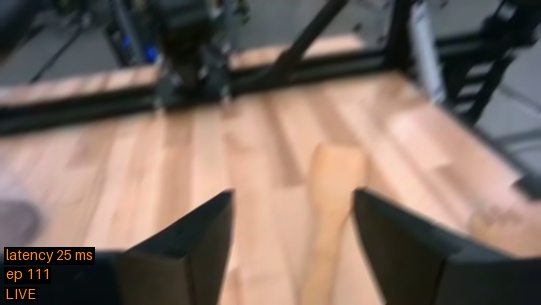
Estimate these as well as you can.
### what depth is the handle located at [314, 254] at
25.5 cm

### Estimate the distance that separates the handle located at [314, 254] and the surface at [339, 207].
6.1 cm

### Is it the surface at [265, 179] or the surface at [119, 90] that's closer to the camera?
the surface at [265, 179]

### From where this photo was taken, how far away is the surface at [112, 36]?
206.5 cm

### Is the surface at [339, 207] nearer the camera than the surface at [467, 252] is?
no

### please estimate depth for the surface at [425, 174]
31.4 cm

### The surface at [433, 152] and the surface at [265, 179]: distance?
21.1 cm

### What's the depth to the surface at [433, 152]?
33.7 cm

